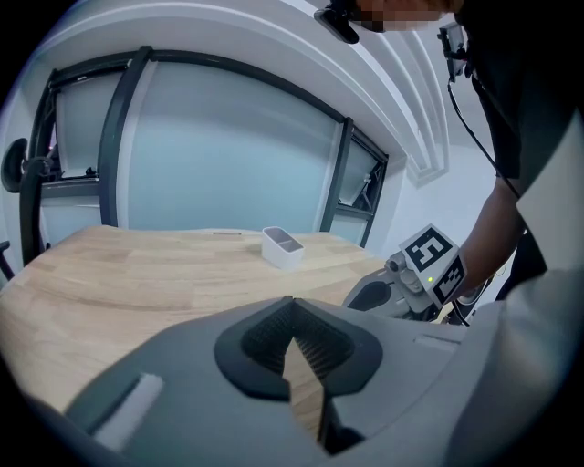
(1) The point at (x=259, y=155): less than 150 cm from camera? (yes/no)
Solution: yes
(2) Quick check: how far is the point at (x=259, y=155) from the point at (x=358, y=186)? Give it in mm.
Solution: 1482 mm
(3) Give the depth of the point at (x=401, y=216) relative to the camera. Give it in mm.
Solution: 1749 mm
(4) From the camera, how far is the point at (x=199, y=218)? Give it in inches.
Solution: 33.8 in
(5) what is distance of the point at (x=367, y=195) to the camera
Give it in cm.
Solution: 183.8 cm
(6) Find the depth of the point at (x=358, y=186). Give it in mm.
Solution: 1806 mm
